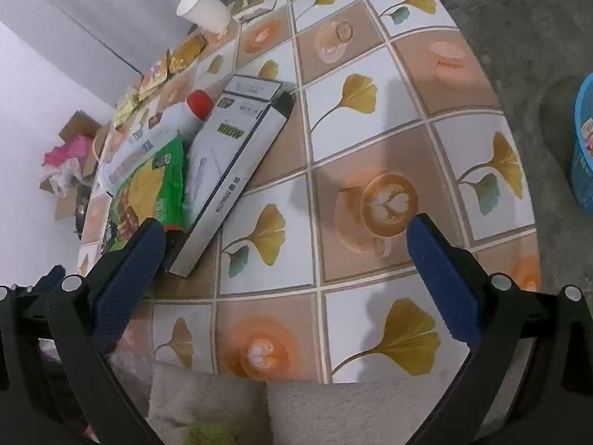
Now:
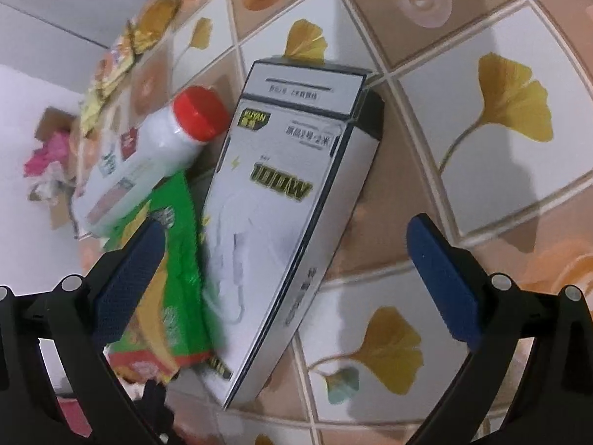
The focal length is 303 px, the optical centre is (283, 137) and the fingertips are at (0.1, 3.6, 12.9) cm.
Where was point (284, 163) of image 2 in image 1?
[234, 122]
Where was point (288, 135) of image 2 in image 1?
[239, 109]
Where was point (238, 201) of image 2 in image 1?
[207, 141]
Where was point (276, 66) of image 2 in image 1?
[243, 78]
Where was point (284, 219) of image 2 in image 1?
[226, 149]
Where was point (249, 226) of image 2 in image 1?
[209, 154]
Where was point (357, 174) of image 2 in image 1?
[271, 133]
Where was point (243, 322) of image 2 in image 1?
[194, 205]
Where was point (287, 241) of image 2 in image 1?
[226, 159]
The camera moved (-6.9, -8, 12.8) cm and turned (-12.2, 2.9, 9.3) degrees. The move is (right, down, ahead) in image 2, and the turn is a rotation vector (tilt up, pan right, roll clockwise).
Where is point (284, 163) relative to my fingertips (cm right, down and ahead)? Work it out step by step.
In image 1: (234, 122)
Lens distortion: small
Without the rotation = (234, 122) rotated by (12.2, -2.9, -9.3) degrees = (209, 65)
Disparity in y = 65 - 163 = -98 px
Pixels from centre = 65 - 137 = -72 px
Depth = (focal length * move down - pixels from centre * move ahead) / disparity = (303 * (-8) - (-72) * 12.8) / (-98) = (-2424 - (-921.6)) / (-98) = -1502.4 / (-98) = 15.3 cm
Right of the camera = (x - centre x) * depth / focal length = (284 - 283) * 15.3 / 303 = 0.1 cm
Down from the camera = (y - centre y) * depth / focal length = (163 - 137) * 15.3 / 303 = 1.3 cm
From the fingertips = (right, down, depth) - fingertips = (0.1, 1.3, 15.3) - (0.1, 3.6, 12.9) = (0.0, -2.3, 2.4) cm
Between the fingers? no
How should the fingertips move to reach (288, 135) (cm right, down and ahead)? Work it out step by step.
In image 1: (239, 109)
Lens distortion: small
Without the rotation = (239, 109) rotated by (12.2, -2.9, -9.3) degrees = (211, 51)
Disparity in y = 51 - 135 = -84 px
Pixels from centre = 51 - 137 = -86 px
Depth = (focal length * move down - pixels from centre * move ahead) / disparity = (303 * (-8) - (-86) * 12.8) / (-84) = (-2424 - (-1100.8)) / (-84) = -1323.2 / (-84) = 15.8 cm
Right of the camera = (x - centre x) * depth / focal length = (288 - 283) * 15.8 / 303 = 0.3 cm
Down from the camera = (y - centre y) * depth / focal length = (135 - 137) * 15.8 / 303 = -0.1 cm
From the fingertips = (right, down, depth) - fingertips = (0.3, -0.1, 15.8) - (0.1, 3.6, 12.9) = (0.2, -3.7, 2.9) cm
Between the fingers? no
